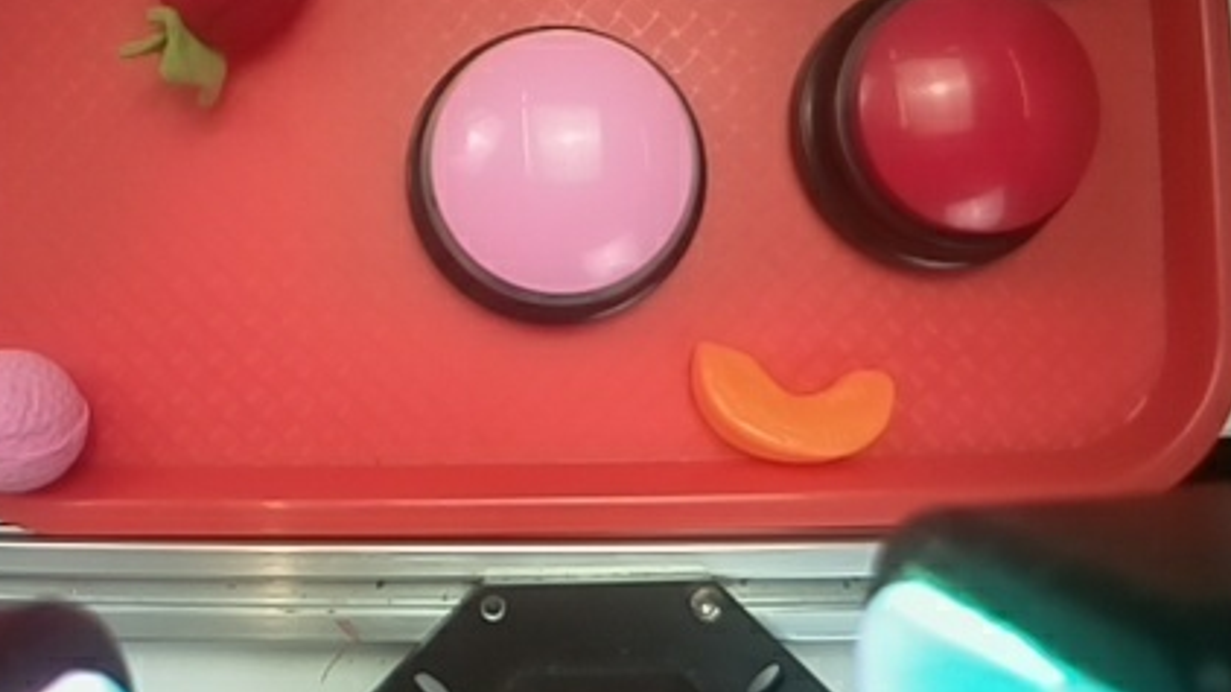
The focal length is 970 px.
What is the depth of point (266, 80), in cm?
29.1
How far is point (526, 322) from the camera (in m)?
0.29
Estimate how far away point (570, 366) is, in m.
0.29
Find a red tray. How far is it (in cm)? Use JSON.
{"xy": [223, 270], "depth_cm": 28.9}
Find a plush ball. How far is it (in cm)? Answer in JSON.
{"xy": [10, 407], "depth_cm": 26.2}
